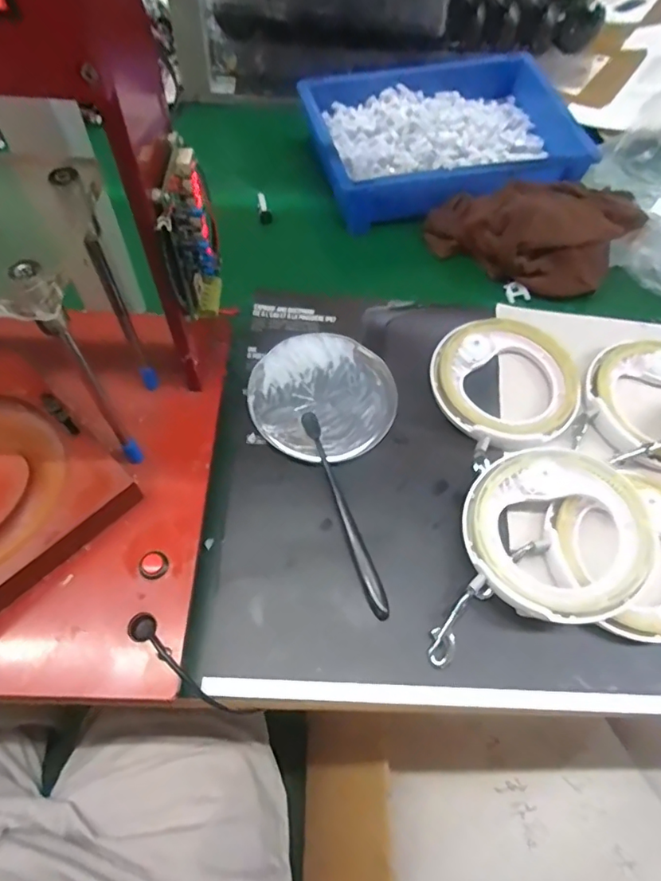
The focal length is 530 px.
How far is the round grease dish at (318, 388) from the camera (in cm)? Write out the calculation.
Edges: (246, 398), (398, 398)
Real span ≈ 13.7 cm
Span in the image = 398 - 246 = 152 px
Distance from the camera = focal length * real span / span in the image = 530 * 13.7 / 152 = 47.8 cm
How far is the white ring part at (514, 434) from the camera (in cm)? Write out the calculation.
Edges: (430, 384), (580, 384)
Real span ≈ 13.7 cm
Span in the image = 580 - 430 = 150 px
Distance from the camera = focal length * real span / span in the image = 530 * 13.7 / 150 = 48.4 cm
